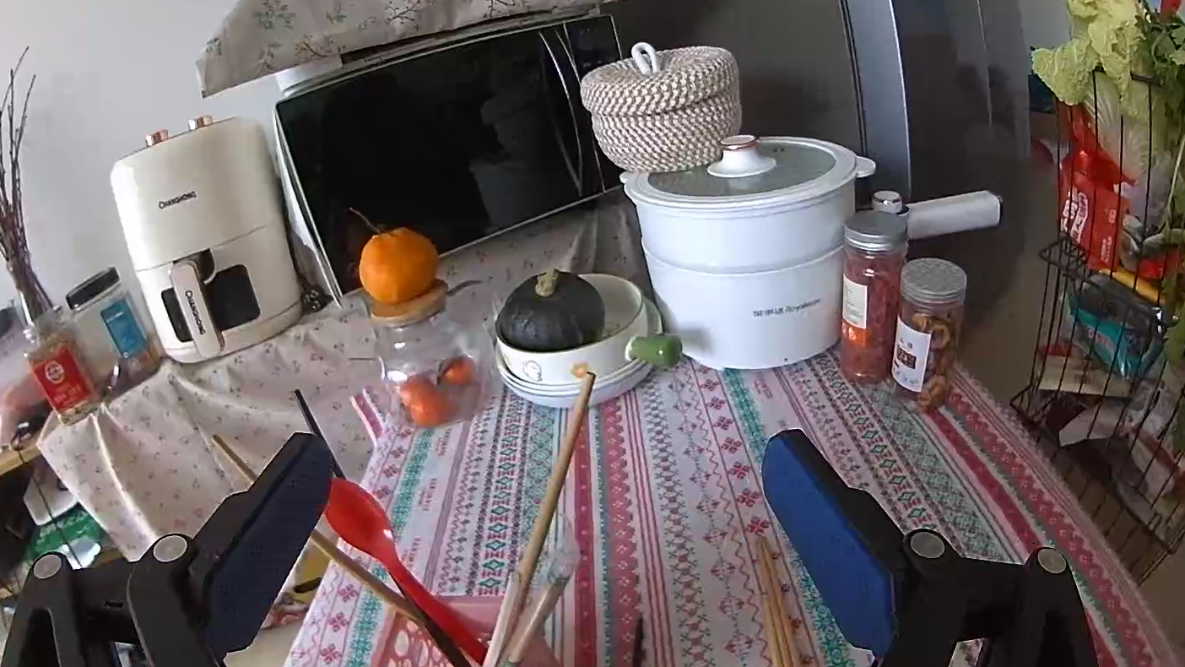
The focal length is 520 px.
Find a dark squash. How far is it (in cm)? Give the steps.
Pixel: (553, 312)
Endpoints: (500, 310), (604, 310)
Span in pixels = 604 − 500 = 104 px
Real span ≈ 9.8 cm
Depth = focal length × real span / span in pixels = 520 × 9.8 / 104 = 49.0 cm
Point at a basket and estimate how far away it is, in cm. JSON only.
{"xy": [665, 111], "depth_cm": 44.9}
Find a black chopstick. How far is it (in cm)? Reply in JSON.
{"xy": [637, 648], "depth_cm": 25.5}
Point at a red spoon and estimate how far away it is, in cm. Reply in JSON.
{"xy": [360, 522], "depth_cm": 21.1}
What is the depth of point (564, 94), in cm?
63.0
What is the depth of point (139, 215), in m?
0.485
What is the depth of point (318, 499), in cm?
9.7
